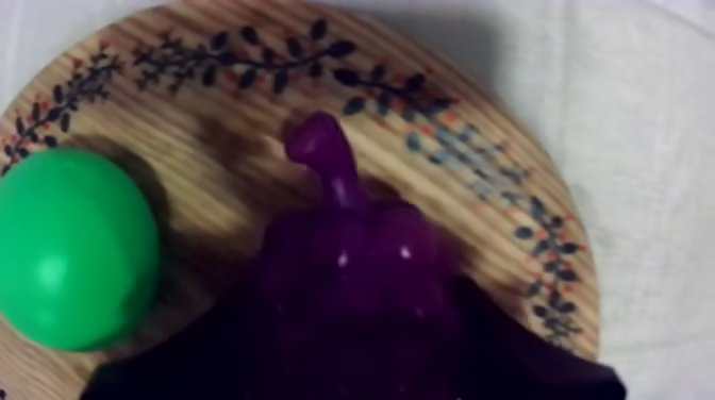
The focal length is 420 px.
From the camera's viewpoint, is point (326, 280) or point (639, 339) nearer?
point (326, 280)

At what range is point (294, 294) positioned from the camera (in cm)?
10.0

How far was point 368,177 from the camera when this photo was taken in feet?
0.440

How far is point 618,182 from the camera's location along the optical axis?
0.152m

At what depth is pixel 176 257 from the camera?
13.8cm

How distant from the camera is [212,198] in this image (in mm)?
135

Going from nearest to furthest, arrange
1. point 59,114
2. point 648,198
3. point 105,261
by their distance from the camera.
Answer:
point 105,261, point 59,114, point 648,198

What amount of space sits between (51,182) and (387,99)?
104mm

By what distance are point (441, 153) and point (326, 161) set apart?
0.045m

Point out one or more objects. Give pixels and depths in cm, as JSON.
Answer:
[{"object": "pear", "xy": [75, 250], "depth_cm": 8.6}, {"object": "grapes", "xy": [351, 270], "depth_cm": 9.9}]

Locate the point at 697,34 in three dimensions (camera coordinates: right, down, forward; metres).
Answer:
(0.166, -0.084, 0.148)

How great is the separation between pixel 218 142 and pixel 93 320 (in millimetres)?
70

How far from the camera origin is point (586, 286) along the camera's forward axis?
142 millimetres

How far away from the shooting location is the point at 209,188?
0.134m

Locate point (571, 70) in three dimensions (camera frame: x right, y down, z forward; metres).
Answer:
(0.080, -0.052, 0.144)

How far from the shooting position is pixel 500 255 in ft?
0.460

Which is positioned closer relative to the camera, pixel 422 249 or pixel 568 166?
pixel 422 249

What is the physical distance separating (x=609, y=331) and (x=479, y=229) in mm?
92
